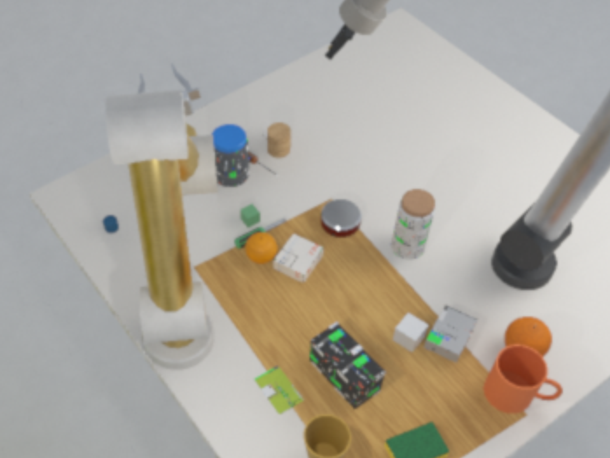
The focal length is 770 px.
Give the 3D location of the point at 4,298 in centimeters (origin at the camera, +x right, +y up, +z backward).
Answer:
(-97.2, -22.2, -239.2)

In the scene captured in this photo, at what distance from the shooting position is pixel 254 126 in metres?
1.83

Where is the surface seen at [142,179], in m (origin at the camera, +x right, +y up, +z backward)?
(-0.254, 0.078, -1.177)

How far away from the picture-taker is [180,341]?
1.39 metres

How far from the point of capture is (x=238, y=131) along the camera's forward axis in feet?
5.38

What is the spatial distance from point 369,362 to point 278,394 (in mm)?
179

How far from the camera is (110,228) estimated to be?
1600 mm

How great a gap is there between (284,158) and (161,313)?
0.58 m

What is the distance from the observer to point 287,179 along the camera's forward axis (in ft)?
5.67

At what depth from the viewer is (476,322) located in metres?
1.48

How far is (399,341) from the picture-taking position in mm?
1467

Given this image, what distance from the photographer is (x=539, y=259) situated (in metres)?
1.48

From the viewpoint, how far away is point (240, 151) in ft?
5.34

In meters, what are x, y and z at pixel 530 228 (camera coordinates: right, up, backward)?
(0.415, 0.000, -1.467)

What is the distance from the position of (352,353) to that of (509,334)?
0.976 feet
